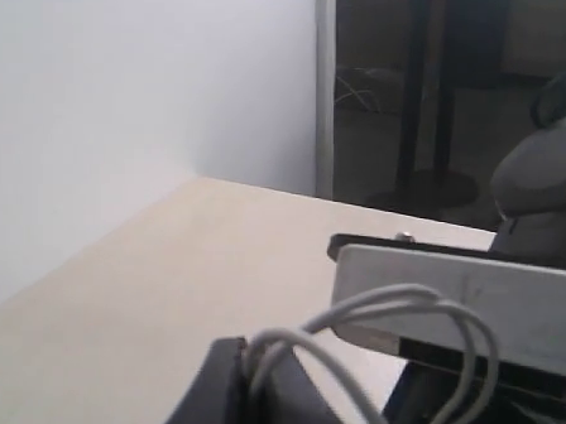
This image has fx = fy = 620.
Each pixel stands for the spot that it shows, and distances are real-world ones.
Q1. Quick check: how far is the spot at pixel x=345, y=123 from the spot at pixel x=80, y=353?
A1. 299.6 centimetres

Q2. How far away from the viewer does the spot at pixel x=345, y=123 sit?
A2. 354.9 centimetres

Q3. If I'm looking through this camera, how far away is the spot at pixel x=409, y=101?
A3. 261.6 centimetres

